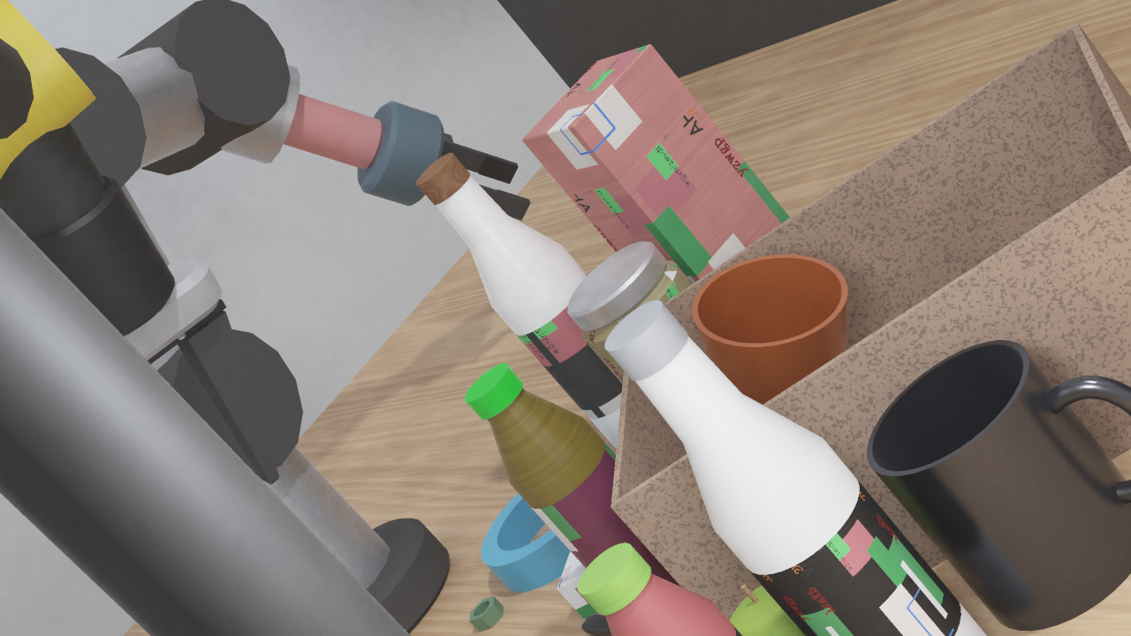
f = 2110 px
Input: I'm wondering how far the bottle @ (785, 497) is from the nut @ (486, 614). Give it in mm. Just the number.
Output: 494
Input: Is it the bottle @ (785, 497) or the nut @ (486, 614) that's closer to the camera?
Output: bottle
Input: Are the camera and the point at (1064, 205) separated by more than 2700 mm?
Output: No.
Input: From the camera's point of view, is the cup @ (772, 314) or the point at (609, 427) farther away?
Output: point at (609, 427)
Input: What's the depth of the point at (659, 455) in this frame, in mm? Just the number.
Output: 1116
Input: Would you say the point at (1032, 285) lies more than 2000 mm from where the camera is?
Output: No.
